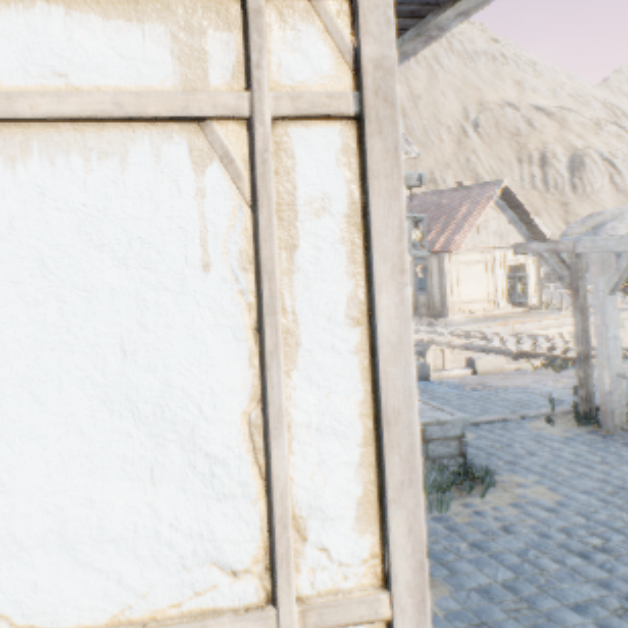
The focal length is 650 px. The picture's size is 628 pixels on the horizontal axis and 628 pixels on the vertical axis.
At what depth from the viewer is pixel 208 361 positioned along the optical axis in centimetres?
228

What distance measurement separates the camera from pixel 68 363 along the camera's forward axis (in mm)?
2134

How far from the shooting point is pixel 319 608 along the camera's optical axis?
7.98 ft

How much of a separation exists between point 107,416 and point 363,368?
3.05 feet

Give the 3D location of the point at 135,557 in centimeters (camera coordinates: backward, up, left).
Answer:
(-225, -81, 62)

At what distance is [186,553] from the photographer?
2306mm

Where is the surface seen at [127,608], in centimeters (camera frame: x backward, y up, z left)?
(-226, -98, 64)

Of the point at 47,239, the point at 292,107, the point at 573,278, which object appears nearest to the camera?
the point at 47,239

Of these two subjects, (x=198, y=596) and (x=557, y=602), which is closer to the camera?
(x=198, y=596)

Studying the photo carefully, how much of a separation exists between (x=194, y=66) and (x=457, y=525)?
6444 mm

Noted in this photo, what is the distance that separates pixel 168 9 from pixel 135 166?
573 millimetres

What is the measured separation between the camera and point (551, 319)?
91.6ft

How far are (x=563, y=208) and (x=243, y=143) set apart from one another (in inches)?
2978

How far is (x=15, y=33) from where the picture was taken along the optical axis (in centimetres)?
199

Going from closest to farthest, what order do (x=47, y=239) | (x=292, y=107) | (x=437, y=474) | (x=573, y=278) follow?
1. (x=47, y=239)
2. (x=292, y=107)
3. (x=437, y=474)
4. (x=573, y=278)

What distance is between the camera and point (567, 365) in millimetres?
17102

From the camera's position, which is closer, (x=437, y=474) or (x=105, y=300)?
(x=105, y=300)

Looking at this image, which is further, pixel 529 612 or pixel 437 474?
pixel 437 474

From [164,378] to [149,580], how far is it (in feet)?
2.21

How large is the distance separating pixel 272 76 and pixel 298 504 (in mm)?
1534

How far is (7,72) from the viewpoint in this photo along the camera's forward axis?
2.00 metres

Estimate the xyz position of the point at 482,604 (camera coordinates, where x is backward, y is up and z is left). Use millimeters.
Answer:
(-5921, -2338, -1318)

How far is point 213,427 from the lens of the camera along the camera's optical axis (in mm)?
2303
